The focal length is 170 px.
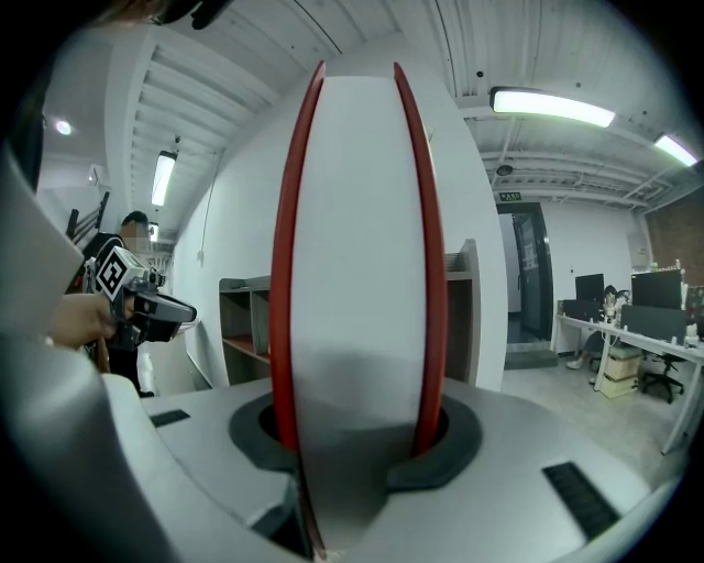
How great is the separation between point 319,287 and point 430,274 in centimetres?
4.2

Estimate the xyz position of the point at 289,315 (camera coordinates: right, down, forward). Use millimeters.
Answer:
(-25, 12, 62)

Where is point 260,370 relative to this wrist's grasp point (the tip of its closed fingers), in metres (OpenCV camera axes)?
(-0.431, 0.352, 0.560)

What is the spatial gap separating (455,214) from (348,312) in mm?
395

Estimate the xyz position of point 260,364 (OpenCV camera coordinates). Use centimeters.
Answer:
(-43.4, 37.5, 66.6)

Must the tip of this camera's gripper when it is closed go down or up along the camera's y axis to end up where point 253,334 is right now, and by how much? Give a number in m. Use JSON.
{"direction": "down", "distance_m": 0.108}

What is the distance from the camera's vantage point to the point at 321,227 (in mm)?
64

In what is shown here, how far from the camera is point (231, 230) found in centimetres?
89.6

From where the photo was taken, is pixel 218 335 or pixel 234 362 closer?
pixel 234 362

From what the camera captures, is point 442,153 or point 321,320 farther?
point 442,153

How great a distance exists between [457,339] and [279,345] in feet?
1.23

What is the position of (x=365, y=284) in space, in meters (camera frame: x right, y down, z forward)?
(0.004, 0.000, 0.060)

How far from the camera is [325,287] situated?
0.203 ft

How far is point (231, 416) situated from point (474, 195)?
0.49m

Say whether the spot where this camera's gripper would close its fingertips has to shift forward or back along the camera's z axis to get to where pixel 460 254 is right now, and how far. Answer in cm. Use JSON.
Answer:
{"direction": "forward", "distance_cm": 17.6}

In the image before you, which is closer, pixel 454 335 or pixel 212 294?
pixel 454 335

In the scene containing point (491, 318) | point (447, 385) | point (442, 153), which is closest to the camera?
point (447, 385)

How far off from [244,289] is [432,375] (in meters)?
0.59

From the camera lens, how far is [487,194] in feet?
0.96

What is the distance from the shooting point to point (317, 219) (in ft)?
0.21

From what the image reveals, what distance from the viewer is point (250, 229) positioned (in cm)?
76.6

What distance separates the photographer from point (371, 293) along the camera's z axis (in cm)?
6.0

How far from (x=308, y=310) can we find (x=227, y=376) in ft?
4.55

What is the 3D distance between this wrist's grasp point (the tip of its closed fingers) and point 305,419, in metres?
0.05

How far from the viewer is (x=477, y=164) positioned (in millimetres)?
299

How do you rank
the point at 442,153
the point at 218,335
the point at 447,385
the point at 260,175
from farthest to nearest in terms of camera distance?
the point at 218,335
the point at 260,175
the point at 442,153
the point at 447,385

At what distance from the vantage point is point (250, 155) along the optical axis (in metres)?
0.89
